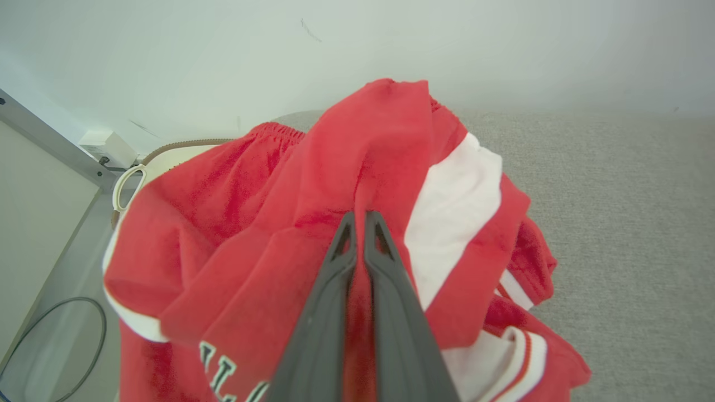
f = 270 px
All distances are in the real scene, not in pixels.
direct distance point (58, 97)–point (194, 70) = 27.0 cm
point (603, 337) camera depth = 13.2 cm
farther target (point (519, 21), point (619, 286)) = Point (519, 21)
farther-by point (383, 48) vs point (576, 119) = 9.5 cm
lens-to-point (194, 70) distance = 37.1 cm
depth at point (58, 97) = 41.9 cm
